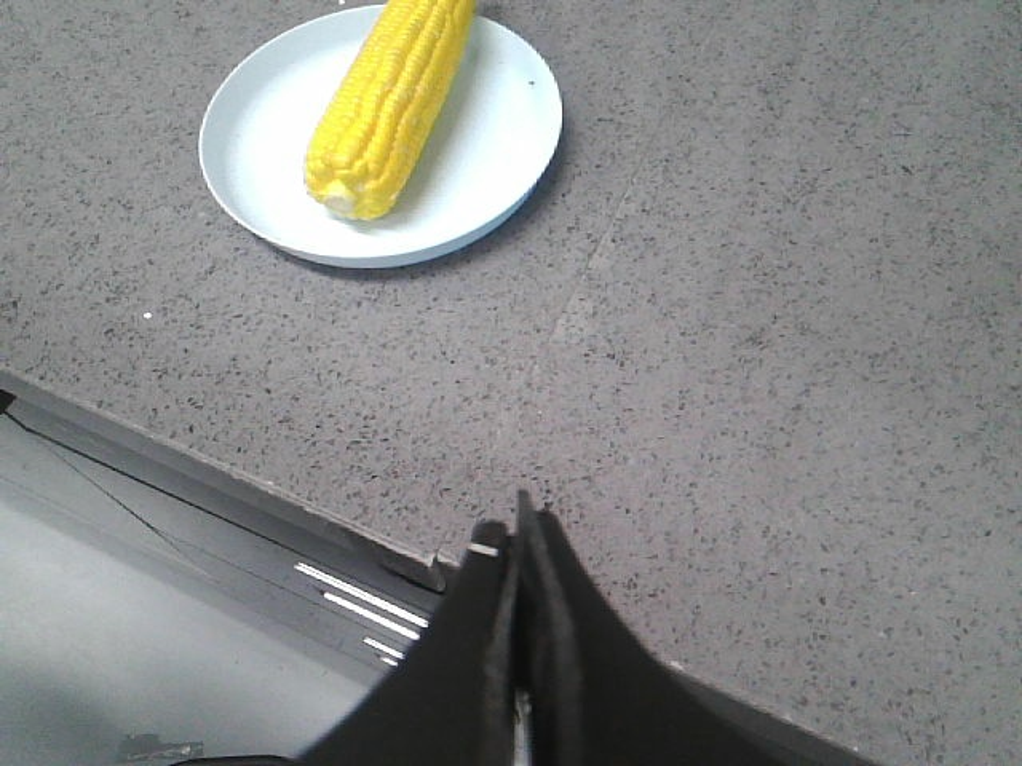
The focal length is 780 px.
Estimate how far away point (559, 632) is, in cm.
8.2
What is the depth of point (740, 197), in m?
0.389
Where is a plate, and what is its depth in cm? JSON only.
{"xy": [491, 144], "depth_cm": 41.3}
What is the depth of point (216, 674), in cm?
108.9
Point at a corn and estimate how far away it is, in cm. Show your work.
Position in the image: (374, 128)
Endpoints: (345, 77), (433, 121)
Size in pixels = sqrt((433 - 345)^2 + (121 - 77)^2) = 98 px
Real size ≈ 4.6 cm
Distance from the camera = focal length * real size / size in pixels = 780 * 4.6 / 98 = 36.6 cm
